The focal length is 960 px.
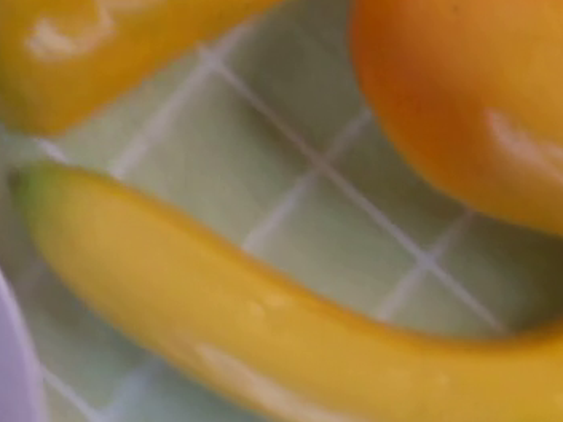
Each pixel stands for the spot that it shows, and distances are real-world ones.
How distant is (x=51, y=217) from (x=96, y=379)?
56 millimetres

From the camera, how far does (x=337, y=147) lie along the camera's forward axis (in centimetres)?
27.0

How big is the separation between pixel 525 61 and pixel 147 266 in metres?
0.105

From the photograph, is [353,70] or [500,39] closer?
[500,39]

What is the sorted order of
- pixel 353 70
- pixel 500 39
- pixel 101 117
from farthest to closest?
pixel 101 117, pixel 353 70, pixel 500 39

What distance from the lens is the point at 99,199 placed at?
0.248 metres

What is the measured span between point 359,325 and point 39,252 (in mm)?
93

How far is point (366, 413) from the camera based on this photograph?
0.244 meters

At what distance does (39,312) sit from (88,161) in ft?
0.148

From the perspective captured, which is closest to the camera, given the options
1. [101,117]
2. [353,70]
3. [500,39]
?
[500,39]

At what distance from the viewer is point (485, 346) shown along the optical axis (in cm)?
25.7

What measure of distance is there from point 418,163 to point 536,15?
1.82 inches

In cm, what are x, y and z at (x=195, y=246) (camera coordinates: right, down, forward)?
(-2.2, 0.9, 24.8)

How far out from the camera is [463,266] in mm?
273

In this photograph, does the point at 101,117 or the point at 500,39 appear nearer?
the point at 500,39

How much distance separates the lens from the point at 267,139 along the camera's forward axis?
0.885ft

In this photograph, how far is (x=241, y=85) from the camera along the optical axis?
0.268 meters

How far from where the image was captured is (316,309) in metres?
0.250

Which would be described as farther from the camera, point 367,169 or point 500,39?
point 367,169

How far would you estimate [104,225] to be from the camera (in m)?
0.247

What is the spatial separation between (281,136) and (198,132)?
0.023 meters

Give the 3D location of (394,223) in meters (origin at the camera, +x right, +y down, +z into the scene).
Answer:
(0.032, 0.004, 0.272)

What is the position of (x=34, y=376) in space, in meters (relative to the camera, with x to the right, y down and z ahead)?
(-0.066, 0.044, 0.265)
